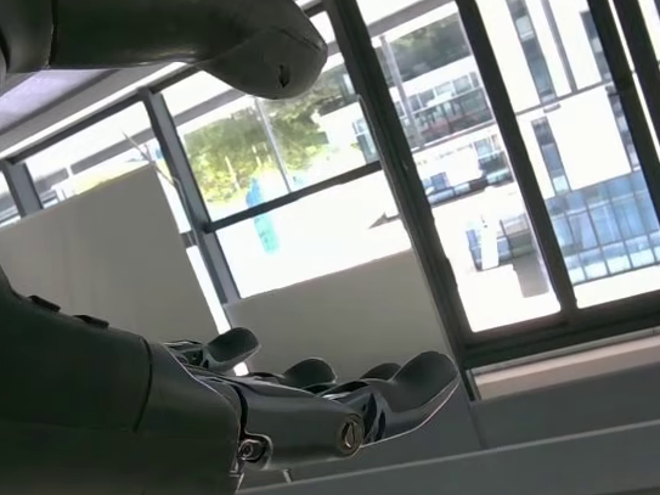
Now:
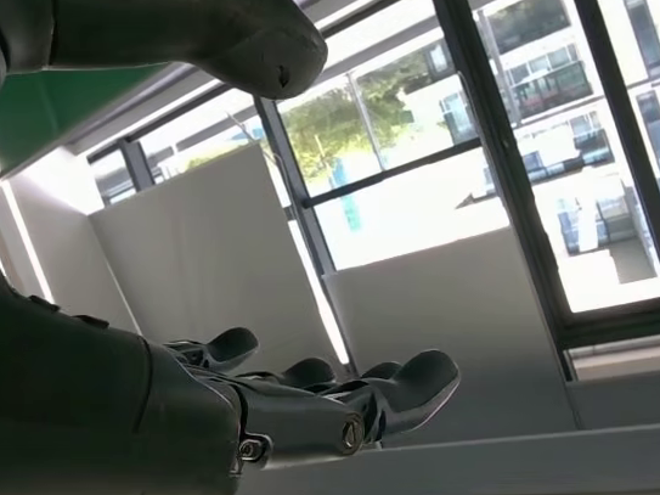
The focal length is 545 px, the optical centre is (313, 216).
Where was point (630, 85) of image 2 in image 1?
[520, 112]
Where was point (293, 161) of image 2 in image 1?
[193, 183]
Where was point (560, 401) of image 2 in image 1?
[466, 422]
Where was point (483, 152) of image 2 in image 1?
[384, 175]
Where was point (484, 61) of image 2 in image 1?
[383, 87]
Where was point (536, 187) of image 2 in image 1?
[440, 207]
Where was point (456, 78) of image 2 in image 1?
[357, 101]
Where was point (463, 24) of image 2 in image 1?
[362, 50]
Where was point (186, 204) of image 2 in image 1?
[78, 231]
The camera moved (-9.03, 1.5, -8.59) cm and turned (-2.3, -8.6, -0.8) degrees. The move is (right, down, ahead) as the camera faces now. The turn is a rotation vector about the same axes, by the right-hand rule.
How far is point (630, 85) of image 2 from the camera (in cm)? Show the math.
Match in image 1: (520, 112)
Lens distortion: small
Corrected for the turn = (520, 112) rotated by (2.3, 8.6, 0.8) degrees = (624, 84)
Parallax in x = 624 - 630 = -6 px, too small to triangulate
Depth ≈ 246.2 cm
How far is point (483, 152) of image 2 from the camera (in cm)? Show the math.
Match in image 1: (384, 175)
Lens distortion: small
Corrected for the turn = (384, 175) rotated by (2.3, 8.6, 0.8) degrees = (471, 153)
Parallax in x = 471 - 483 = -12 px
Pixels from centre = 471 - 313 = 158 px
Depth = (focal length * move right - pixels from centre * move ahead) / parallax = (545 * (-9.03) - 158 * (-8.59)) / (-12) = (-4921.35 - (-1357.22)) / (-12) = -3564.13 / (-12) = 297.0 cm
